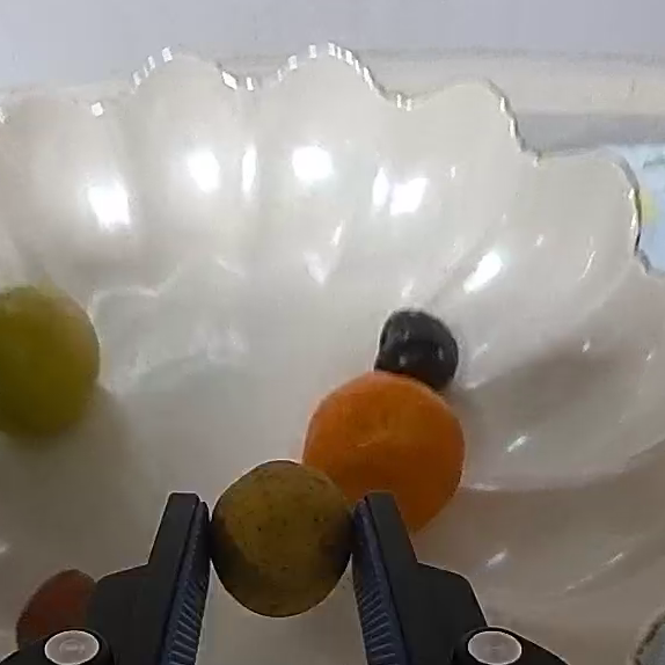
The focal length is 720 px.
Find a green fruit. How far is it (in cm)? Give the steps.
Position in the image: (28, 356)
Edges: (17, 436), (36, 286)
Apparent span = √((36 - 17)² + (436 - 286)²) = 151 px
Real span ≈ 4.7 cm
Depth = focal length · real span / apparent span = 720 · 4.7 / 151 = 22.4 cm
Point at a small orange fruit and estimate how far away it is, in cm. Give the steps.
Position in the image: (382, 430)
Edges: (317, 408), (460, 478)
Apparent span = √((460 - 317)² + (478 - 408)²) = 159 px
Real span ≈ 4.3 cm
Depth = focal length · real span / apparent span = 720 · 4.3 / 159 = 19.5 cm
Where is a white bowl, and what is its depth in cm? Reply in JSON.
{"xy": [241, 231], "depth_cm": 27.9}
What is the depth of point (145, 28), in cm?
28.1
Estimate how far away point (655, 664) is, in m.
0.162
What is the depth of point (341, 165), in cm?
26.7
